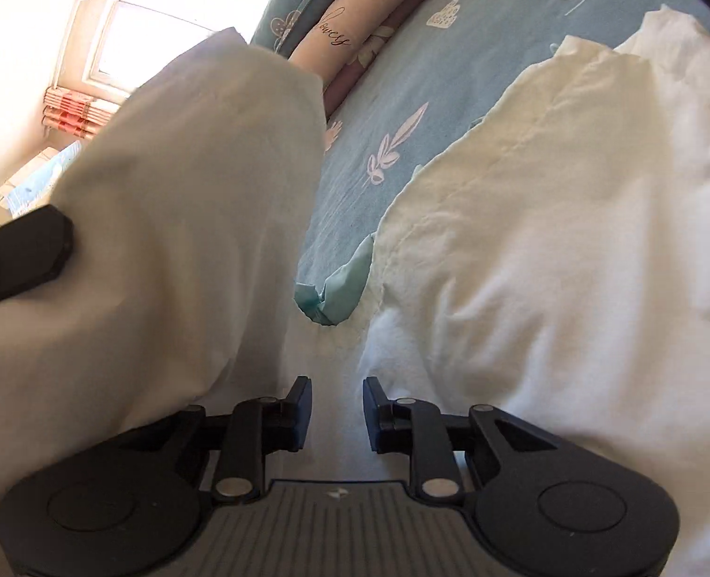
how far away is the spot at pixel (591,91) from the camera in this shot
I'd estimate 100 mm.
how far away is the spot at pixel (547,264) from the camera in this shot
I'd estimate 106 mm.
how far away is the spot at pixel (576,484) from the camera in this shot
I'd estimate 49 mm.
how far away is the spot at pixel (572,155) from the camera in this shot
I'd estimate 109 mm.
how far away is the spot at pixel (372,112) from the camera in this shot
I'd estimate 492 mm.
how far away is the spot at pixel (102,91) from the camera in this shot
I'd estimate 1915 mm.
